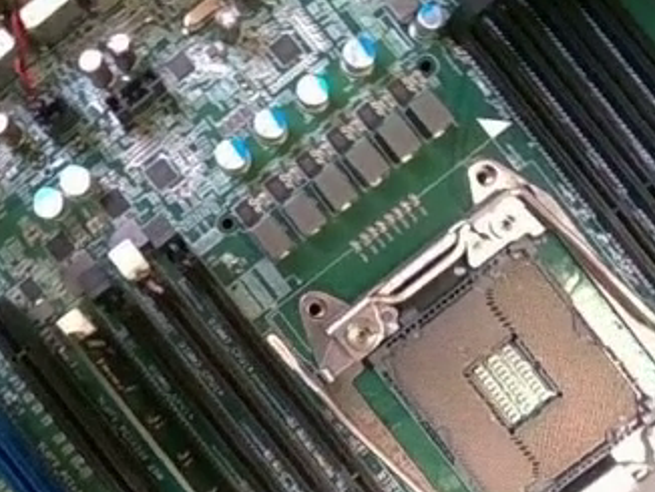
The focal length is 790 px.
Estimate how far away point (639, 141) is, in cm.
20.5
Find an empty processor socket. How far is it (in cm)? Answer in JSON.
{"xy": [517, 376], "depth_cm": 20.8}
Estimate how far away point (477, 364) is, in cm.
20.8
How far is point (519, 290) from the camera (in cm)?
20.6
